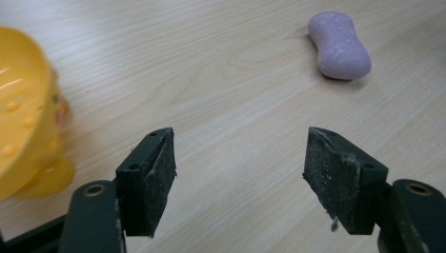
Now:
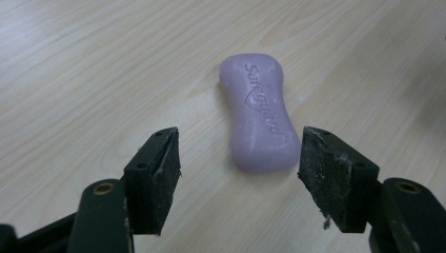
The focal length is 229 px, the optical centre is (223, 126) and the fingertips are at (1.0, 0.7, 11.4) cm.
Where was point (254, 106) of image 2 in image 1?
[337, 33]
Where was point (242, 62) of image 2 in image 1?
[327, 13]
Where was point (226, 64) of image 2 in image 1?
[314, 17]
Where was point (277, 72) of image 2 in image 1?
[350, 21]
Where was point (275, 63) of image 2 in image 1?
[349, 18]
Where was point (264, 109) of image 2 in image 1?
[345, 35]
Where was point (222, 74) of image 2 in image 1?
[311, 22]
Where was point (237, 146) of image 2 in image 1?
[325, 54]
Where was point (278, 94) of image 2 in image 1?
[353, 30]
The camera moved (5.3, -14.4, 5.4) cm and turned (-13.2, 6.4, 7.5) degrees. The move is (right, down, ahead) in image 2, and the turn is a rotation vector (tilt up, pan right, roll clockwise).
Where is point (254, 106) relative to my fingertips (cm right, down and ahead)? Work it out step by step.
Match in image 1: (337, 33)
Lens distortion: small
Without the rotation = (337, 33) rotated by (13.2, -6.4, -7.5) degrees = (302, -44)
Parallax in y = -44 - 106 = -150 px
Pixels from centre = -44 - 126 = -170 px
Depth = (focal length * move down - pixels from centre * move ahead) / parallax = (229 * (-14.4) - (-170) * 5.4) / (-150) = (-3297.6 - (-918)) / (-150) = -2379.6 / (-150) = 15.9 cm
Right of the camera = (x - centre x) * depth / focal length = (254 - 223) * 15.9 / 229 = 2.2 cm
Down from the camera = (y - centre y) * depth / focal length = (106 - 126) * 15.9 / 229 = -1.4 cm
From the fingertips = (right, down, depth) - fingertips = (2.2, -1.4, 15.9) - (1.0, 0.7, 11.4) = (1.2, -2.1, 4.5) cm
If I closed now, would that point be between the fingertips? no
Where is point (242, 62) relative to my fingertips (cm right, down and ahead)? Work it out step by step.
Match in image 1: (327, 13)
Lens distortion: small
Without the rotation = (327, 13) rotated by (13.2, -6.4, -7.5) degrees = (291, -69)
Parallax in y = -69 - 62 = -131 px
Pixels from centre = -69 - 126 = -195 px
Depth = (focal length * move down - pixels from centre * move ahead) / parallax = (229 * (-14.4) - (-195) * 5.4) / (-131) = (-3297.6 - (-1053)) / (-131) = -2244.6 / (-131) = 17.1 cm
Right of the camera = (x - centre x) * depth / focal length = (242 - 223) * 17.1 / 229 = 1.4 cm
Down from the camera = (y - centre y) * depth / focal length = (62 - 126) * 17.1 / 229 = -4.8 cm
From the fingertips = (right, down, depth) - fingertips = (1.4, -4.8, 17.1) - (1.0, 0.7, 11.4) = (0.4, -5.5, 5.7) cm
If I closed now, would that point be between the fingertips? no
